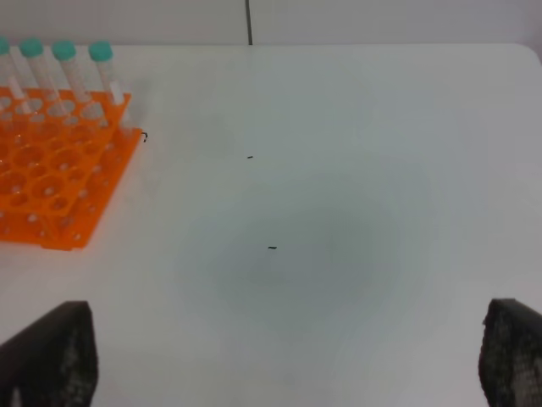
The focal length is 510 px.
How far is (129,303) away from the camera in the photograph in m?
0.436

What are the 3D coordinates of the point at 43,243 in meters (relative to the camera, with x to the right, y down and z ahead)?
(-0.209, 0.036, 0.475)

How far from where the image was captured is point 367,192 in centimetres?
51.4

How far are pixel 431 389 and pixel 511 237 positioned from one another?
0.172 meters

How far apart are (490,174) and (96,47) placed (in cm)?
40.7

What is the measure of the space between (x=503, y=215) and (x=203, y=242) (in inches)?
11.17

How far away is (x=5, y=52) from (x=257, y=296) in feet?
1.068

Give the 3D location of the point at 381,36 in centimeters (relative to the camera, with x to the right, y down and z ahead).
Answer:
(14.3, -22.2, 68.5)

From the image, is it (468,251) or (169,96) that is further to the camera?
(169,96)

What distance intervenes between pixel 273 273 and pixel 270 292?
20 millimetres

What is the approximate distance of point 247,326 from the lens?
0.420 meters

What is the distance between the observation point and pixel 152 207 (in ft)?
1.660

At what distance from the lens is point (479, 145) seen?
557mm

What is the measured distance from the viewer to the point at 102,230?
1.603ft

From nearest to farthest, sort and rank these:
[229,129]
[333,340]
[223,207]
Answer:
[333,340]
[223,207]
[229,129]

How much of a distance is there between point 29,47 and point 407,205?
1.282ft

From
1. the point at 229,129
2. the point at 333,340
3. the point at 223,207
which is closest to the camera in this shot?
the point at 333,340

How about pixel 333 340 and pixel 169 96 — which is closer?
pixel 333 340

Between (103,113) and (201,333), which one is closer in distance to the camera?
(201,333)

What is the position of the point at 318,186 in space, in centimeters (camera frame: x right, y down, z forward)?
(4.6, -1.8, 52.1)

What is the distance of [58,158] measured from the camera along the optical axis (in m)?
0.487

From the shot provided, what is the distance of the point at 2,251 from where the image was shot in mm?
475

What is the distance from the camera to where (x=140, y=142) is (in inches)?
22.37
